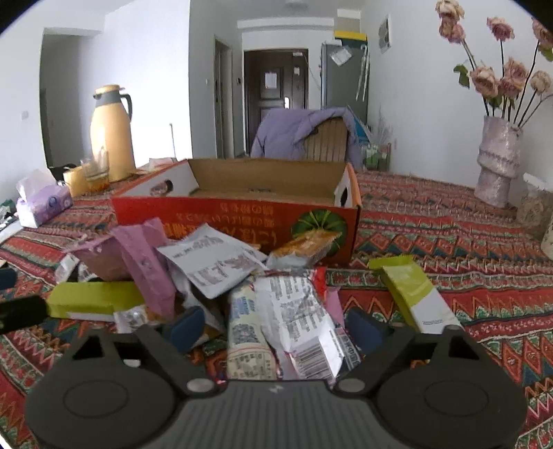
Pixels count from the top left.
- Check whether the surface at column 158, row 44 lies at a greater depth than the white crinkled packet at column 294, row 317.
- Yes
- Tell me the distance between the camera and the surface at column 339, row 42. In m, please.
- Looks like 2.23 m.
- How much farther off is the surface at column 167, row 99 than the surface at column 484, row 224, in m?
- by 1.96 m
- Depth-wise, which is further back, the surface at column 457, row 207 or the surface at column 91, row 111?
- The farther one is the surface at column 91, row 111.
- What's the depth to the surface at column 259, row 63, in m?
- Maybe 3.81 m.
- If I drew a straight line from the white crinkled packet at column 294, row 317 to the surface at column 457, row 207, how long would it be, in m?
- About 0.51 m, straight-line.
